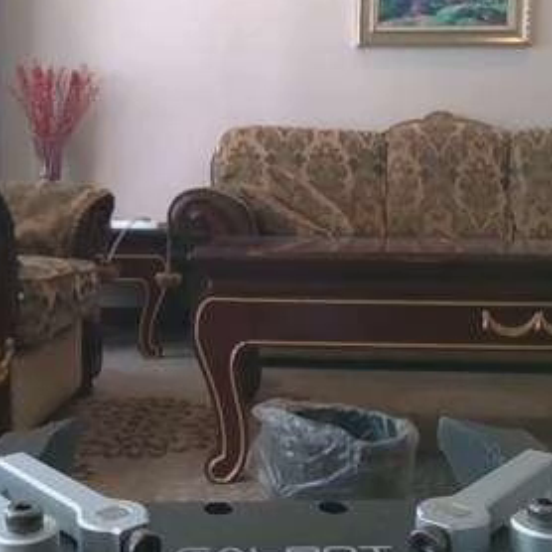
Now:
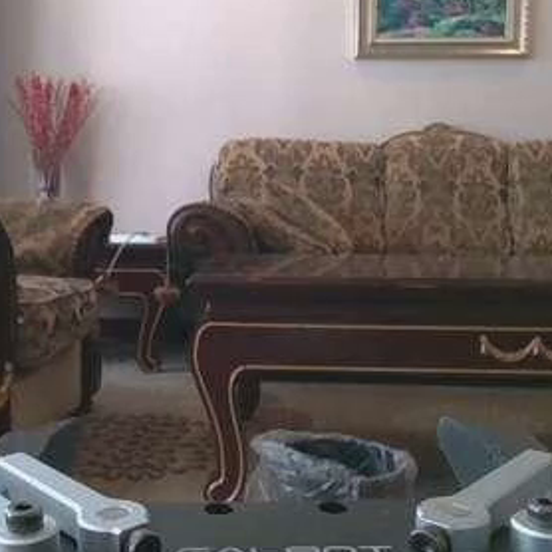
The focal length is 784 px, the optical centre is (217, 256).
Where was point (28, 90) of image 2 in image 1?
[30, 78]
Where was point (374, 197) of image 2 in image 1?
[375, 185]
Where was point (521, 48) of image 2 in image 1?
[523, 36]
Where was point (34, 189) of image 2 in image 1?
[35, 176]
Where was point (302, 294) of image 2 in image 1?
[304, 269]
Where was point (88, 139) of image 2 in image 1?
[89, 128]
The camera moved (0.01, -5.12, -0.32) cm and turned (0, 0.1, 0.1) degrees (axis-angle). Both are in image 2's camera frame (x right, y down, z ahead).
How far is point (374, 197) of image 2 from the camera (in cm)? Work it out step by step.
Match in image 1: (375, 185)
Lens distortion: small
With the camera's turn undone = (375, 185) rotated by (0, -0.1, -0.1) degrees = (373, 185)
Parallax in y = 185 - 197 = -12 px
Pixels from centre = 185 - 256 = -71 px
Depth = (focal length · move down - pixels from centre · move ahead) / parallax = (784 · (-5.12) - (-71) · (-0.32)) / (-12) = (-4014.08 - 22.72) / (-12) = -4036.8 / (-12) = 336.4 cm
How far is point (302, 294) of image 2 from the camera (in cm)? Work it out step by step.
Match in image 1: (304, 269)
Lens distortion: small
With the camera's turn undone = (304, 269) rotated by (0, -0.1, -0.1) degrees = (303, 269)
Parallax in y = 269 - 294 = -25 px
Pixels from centre = 269 - 256 = 13 px
Depth = (focal length · move down - pixels from centre · move ahead) / parallax = (784 · (-5.12) - 13 · (-0.32)) / (-25) = (-4014.08 - (-4.16)) / (-25) = -4009.92 / (-25) = 160.4 cm
